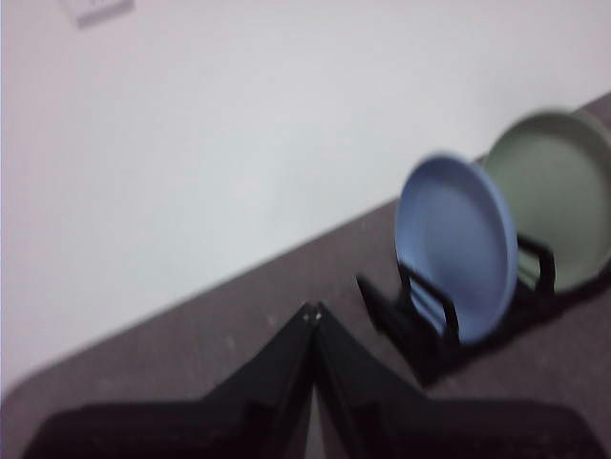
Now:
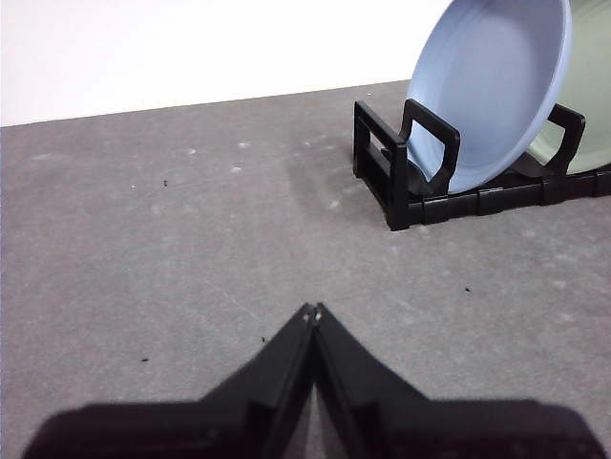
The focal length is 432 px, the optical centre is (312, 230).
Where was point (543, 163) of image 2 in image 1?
[533, 288]
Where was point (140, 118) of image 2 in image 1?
[179, 313]
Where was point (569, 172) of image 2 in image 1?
[557, 292]
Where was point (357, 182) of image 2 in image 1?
[380, 339]
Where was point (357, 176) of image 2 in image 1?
[379, 334]
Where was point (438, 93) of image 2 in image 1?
[423, 244]
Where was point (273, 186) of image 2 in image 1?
hidden
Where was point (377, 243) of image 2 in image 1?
hidden
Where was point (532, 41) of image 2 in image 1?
[482, 209]
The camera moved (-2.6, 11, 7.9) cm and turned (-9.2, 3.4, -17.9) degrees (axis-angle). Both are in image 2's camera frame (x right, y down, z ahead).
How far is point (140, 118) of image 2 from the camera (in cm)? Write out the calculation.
Same point in image 1: (179, 313)
Lens distortion: small
With the camera's turn undone = (179, 313) rotated by (9.2, -3.4, 17.9) degrees = (144, 196)
Disparity in y = 196 - 118 = 78 px
Pixels from centre = 196 - 230 = -34 px
Depth = (focal length * move down - pixels from centre * move ahead) / disparity = (432 * 11 - (-34) * 7.9) / 78 = (4752 - (-268.6)) / 78 = 5020.6 / 78 = 64.4 cm
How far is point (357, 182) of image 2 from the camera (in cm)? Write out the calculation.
Same point in image 1: (380, 339)
Lens distortion: small
With the camera's turn undone = (380, 339) rotated by (9.2, -3.4, 17.9) degrees = (328, 279)
Disparity in y = 279 - 182 = 97 px
Pixels from centre = 279 - 230 = 49 px
Depth = (focal length * move down - pixels from centre * move ahead) / disparity = (432 * 11 - 49 * 7.9) / 97 = (4752 - 387.1) / 97 = 4364.9 / 97 = 45.0 cm
